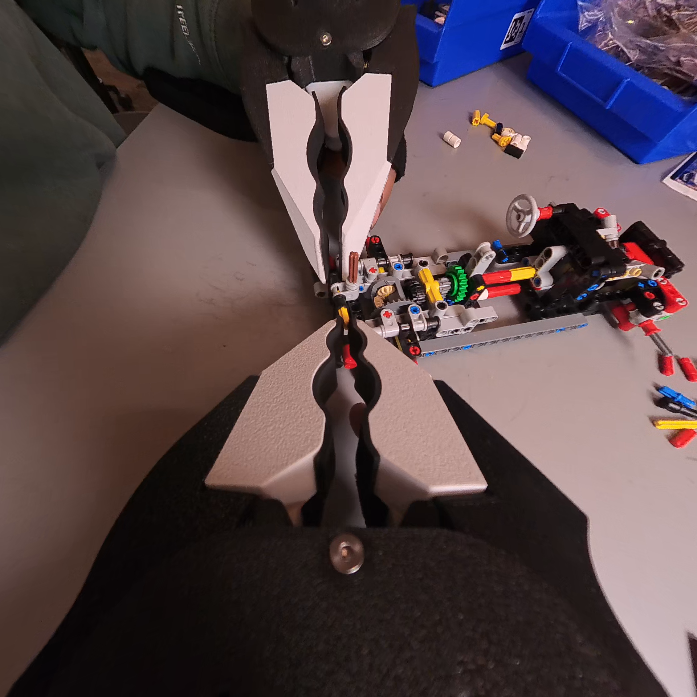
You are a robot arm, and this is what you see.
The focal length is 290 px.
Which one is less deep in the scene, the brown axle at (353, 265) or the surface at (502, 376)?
The brown axle at (353, 265).
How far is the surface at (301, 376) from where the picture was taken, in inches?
4 inches.
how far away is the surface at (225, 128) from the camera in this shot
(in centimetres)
27 centimetres.
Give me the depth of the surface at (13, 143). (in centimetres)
18 centimetres.
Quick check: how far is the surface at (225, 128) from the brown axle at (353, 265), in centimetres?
23 centimetres.
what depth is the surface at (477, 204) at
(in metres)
0.25 metres.
